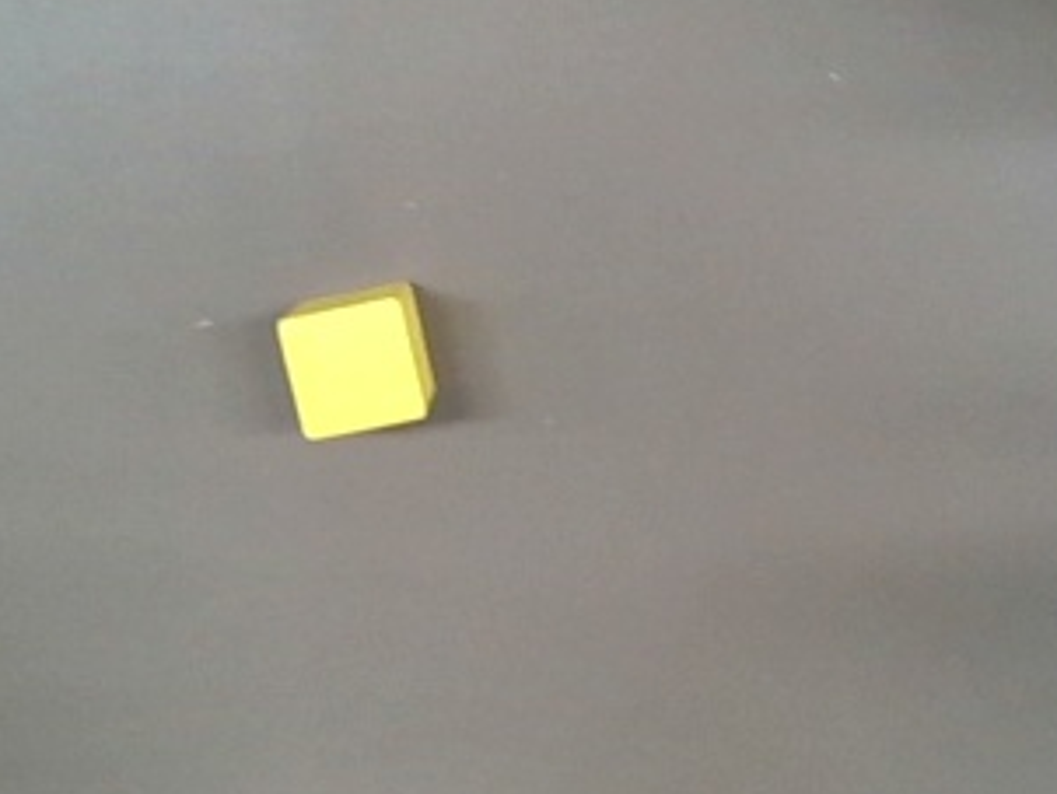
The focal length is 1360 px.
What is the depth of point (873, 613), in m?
0.605
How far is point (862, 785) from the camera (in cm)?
62.2
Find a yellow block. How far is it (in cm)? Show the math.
Location: (358, 365)
Edges: (287, 376), (424, 348)
Span in the image = √((424 − 287)² + (376 − 348)²) = 140 px
True span ≈ 5.6 cm
Depth = focal length × true span / span in the image = 1360 × 5.6 / 140 = 54.4 cm
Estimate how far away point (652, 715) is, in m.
0.617
